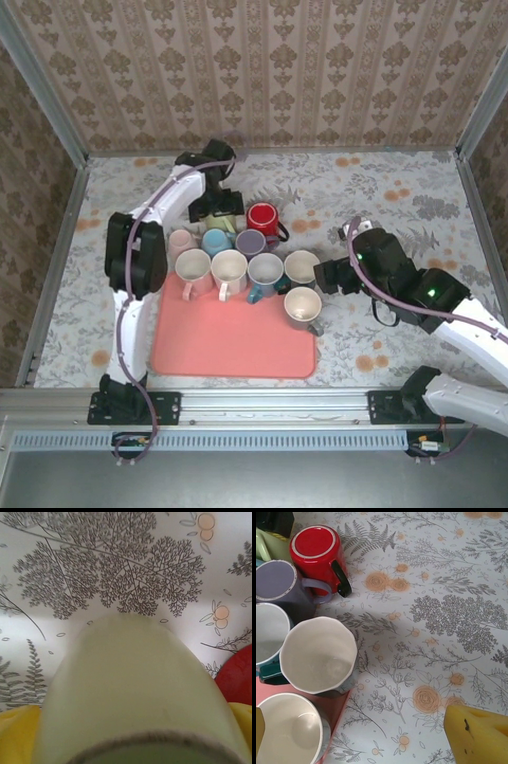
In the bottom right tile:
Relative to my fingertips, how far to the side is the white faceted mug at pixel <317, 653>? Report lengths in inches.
The horizontal offset in the image from the tool tip to the white faceted mug at pixel <317, 653> is 1.8 inches to the left.
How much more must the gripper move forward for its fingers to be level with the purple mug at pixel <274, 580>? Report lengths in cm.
The forward offset of the purple mug at pixel <274, 580> from the gripper's fingertips along the tool axis is 23.4 centimetres.
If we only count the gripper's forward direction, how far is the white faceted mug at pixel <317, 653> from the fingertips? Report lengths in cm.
Counting only the direction the gripper points, the white faceted mug at pixel <317, 653> is ahead of the jaw tips by 17.9 centimetres.
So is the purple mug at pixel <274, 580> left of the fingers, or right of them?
From the hand's current position, the purple mug at pixel <274, 580> is to the left.
